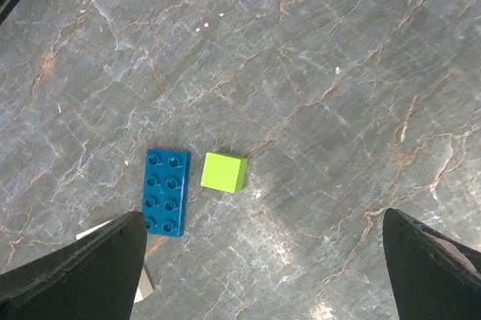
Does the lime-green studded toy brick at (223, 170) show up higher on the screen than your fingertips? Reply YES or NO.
YES.
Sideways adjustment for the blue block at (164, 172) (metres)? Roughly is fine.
Left 0.07 m.
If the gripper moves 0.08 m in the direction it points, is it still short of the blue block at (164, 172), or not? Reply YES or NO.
YES.
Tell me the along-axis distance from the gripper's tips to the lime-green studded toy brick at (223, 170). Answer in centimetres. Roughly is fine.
10 cm.
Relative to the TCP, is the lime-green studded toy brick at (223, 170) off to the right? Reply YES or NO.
NO.
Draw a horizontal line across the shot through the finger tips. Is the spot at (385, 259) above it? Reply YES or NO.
NO.
